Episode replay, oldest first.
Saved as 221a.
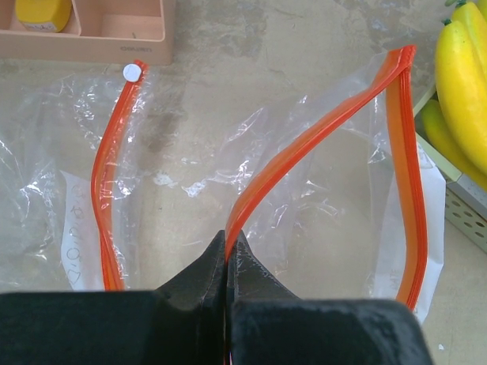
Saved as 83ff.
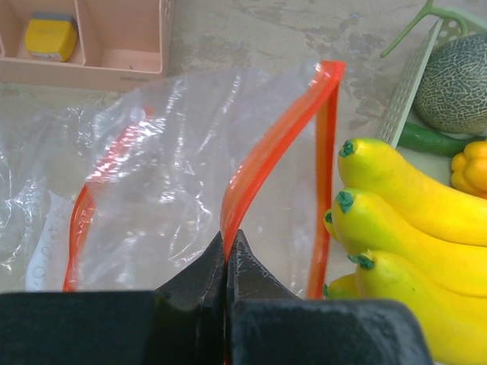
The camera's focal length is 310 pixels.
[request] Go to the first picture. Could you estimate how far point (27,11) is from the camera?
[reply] 11.6 inches
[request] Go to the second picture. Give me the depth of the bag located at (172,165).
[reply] 13.9 inches
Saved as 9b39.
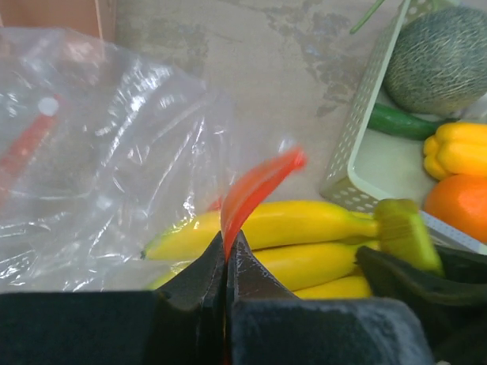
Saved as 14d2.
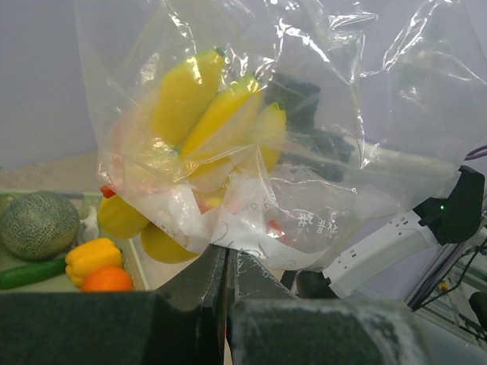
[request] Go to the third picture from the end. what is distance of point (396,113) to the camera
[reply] 13.8 inches
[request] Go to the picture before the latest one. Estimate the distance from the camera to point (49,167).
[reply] 11.6 inches
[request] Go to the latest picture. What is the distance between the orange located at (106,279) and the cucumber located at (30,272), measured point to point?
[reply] 5.0 inches
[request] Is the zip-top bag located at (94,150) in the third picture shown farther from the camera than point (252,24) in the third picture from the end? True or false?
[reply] false
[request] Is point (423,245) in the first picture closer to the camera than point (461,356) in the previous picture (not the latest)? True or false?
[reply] false
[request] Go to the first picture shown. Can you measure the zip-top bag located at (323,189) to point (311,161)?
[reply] 1.3 inches
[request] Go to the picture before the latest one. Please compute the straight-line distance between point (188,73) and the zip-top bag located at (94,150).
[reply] 5.4 inches
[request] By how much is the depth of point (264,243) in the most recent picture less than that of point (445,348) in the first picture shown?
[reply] 6.9 inches
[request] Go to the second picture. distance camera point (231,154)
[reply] 14.4 inches
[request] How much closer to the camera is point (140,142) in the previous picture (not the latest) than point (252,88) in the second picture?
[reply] 3.0 inches
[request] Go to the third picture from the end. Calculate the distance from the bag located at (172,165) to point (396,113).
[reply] 10.4 inches
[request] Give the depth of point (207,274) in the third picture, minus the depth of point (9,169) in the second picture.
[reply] -9.3 inches
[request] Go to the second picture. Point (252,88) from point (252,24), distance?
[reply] 4.3 inches
